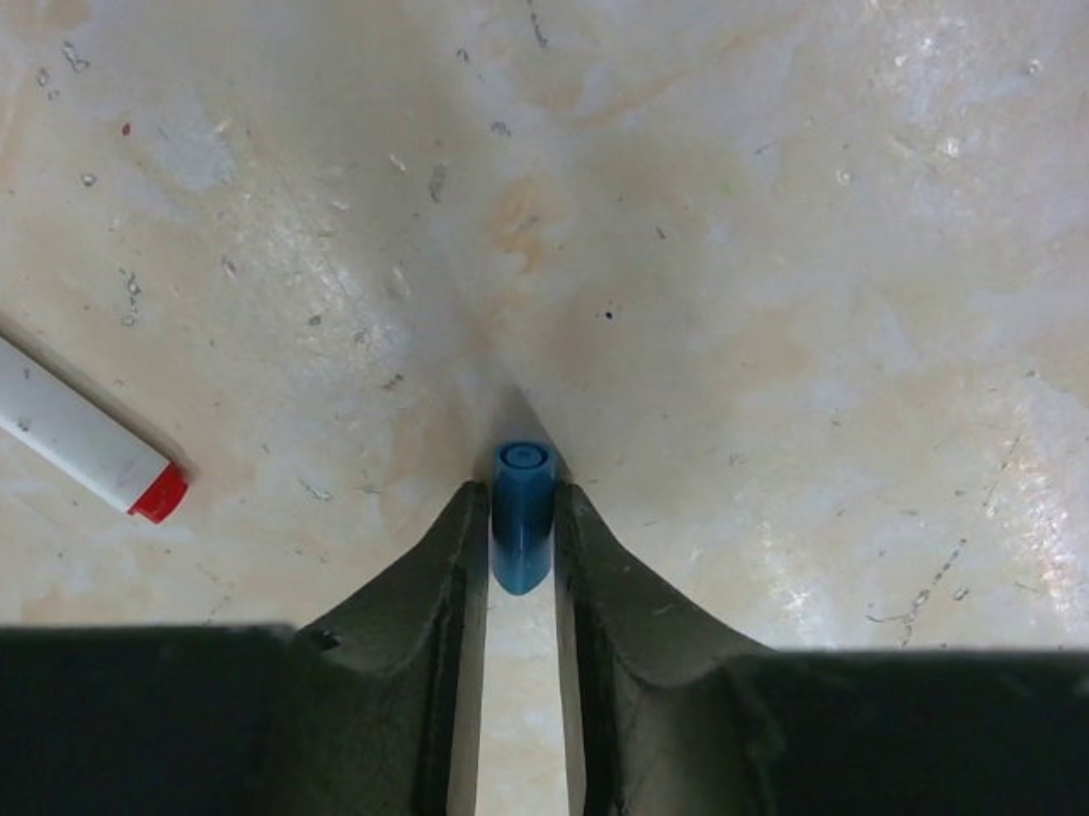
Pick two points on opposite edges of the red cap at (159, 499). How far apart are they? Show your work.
Physical size: about 1.1 cm
Endpoints: (144, 517), (183, 472)
Size in the image = sqrt((183 - 144)^2 + (517 - 472)^2) = 60 px
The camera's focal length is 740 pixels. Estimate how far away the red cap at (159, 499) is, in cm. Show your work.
Distance from the camera = focal length * physical size / size in the image = 740 * 1.1 / 60 = 13.6 cm
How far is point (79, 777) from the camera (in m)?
0.031
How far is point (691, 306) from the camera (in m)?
0.127
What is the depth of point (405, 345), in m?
0.135
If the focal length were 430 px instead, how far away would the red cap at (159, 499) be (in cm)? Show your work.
Distance from the camera = focal length * physical size / size in the image = 430 * 1.1 / 60 = 7.9 cm
